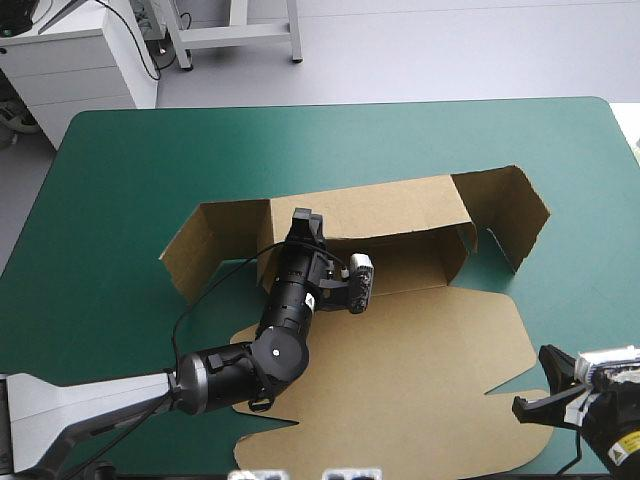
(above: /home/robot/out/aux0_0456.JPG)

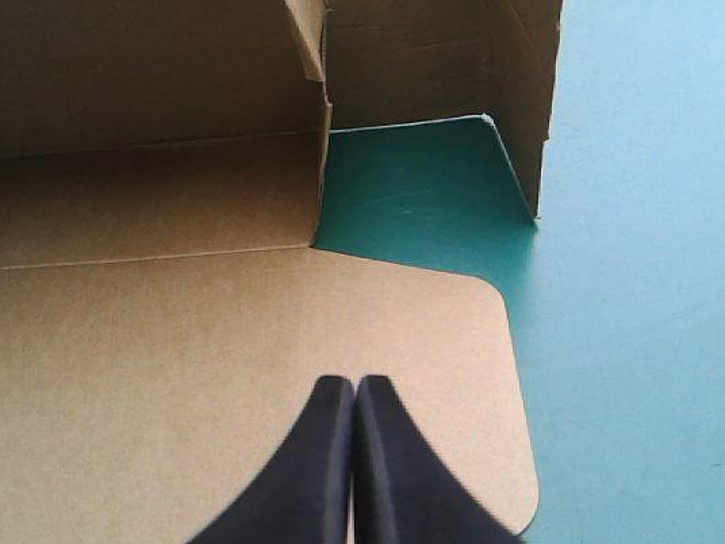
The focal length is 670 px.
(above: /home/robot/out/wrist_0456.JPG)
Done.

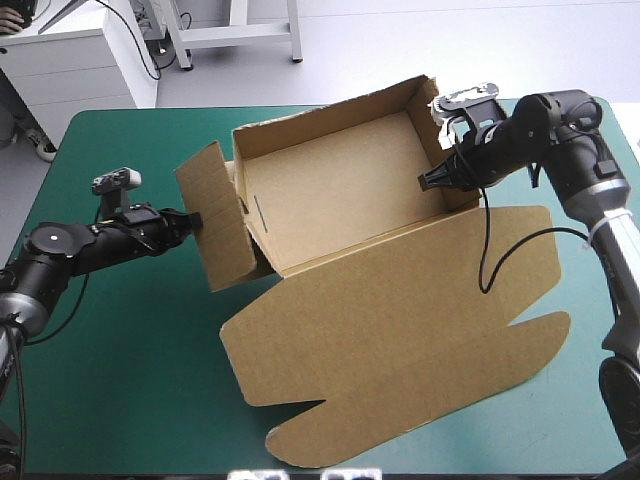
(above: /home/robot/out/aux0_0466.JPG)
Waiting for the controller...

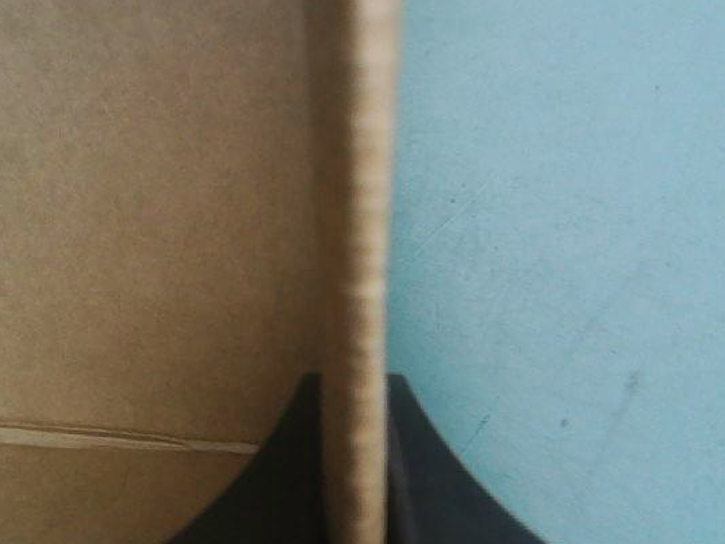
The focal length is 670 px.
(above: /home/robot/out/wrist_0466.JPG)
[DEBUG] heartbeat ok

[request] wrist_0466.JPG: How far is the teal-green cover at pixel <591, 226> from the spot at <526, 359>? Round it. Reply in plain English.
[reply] Roughly 7 cm.
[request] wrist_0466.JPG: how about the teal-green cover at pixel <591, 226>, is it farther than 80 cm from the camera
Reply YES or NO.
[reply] NO.
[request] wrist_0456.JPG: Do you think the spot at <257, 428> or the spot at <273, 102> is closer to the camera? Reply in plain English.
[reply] The spot at <257, 428> is in front.
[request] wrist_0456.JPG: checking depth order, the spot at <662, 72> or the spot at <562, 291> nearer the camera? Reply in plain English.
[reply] The spot at <562, 291> is the nearer one.
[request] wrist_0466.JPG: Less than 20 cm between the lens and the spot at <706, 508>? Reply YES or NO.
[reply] NO.
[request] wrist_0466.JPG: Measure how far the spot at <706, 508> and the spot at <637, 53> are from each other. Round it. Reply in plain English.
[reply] roughly 22 cm
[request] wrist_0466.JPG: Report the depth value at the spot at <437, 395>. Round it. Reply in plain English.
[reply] Roughly 33 cm.
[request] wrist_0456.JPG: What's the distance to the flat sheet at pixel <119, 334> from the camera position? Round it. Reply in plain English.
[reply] About 33 cm from the camera.
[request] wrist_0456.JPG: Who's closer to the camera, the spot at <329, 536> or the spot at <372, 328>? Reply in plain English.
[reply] The spot at <329, 536> is closest.
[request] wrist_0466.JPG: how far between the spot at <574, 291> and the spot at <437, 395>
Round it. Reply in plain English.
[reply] I get 8 cm.
